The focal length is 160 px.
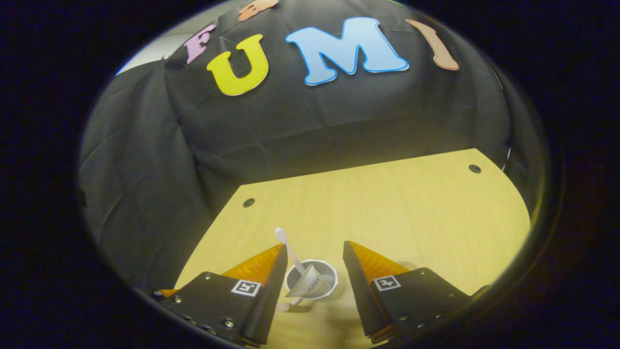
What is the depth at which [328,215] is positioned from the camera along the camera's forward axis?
16.76 inches

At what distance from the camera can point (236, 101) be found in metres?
0.544

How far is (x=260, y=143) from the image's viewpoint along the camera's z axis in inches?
26.22

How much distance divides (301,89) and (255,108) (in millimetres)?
216

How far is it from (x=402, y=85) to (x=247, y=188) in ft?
2.925

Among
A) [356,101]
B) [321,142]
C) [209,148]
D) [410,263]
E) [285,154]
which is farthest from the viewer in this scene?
[209,148]

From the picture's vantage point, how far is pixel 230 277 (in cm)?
8.2

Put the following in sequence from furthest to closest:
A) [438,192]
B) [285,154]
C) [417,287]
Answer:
[285,154] → [438,192] → [417,287]

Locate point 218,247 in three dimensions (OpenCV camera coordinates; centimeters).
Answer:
(-32.6, 24.5, 49.7)

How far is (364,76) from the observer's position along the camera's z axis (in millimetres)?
354

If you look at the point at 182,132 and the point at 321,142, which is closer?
the point at 321,142

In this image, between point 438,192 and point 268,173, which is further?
point 268,173

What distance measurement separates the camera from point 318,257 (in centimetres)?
31.9

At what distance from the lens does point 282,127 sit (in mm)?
582

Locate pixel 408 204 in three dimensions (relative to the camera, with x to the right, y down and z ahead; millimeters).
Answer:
(254, 42, 334)

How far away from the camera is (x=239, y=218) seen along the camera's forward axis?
0.611m

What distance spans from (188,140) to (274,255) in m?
1.037

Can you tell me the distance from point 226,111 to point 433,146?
881 millimetres

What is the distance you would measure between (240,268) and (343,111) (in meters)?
0.552

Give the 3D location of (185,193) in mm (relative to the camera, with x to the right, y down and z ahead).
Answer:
(-750, 24, 784)

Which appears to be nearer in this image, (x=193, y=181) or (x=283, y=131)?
(x=283, y=131)

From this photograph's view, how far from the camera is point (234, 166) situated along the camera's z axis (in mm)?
805

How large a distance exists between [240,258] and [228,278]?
406 mm
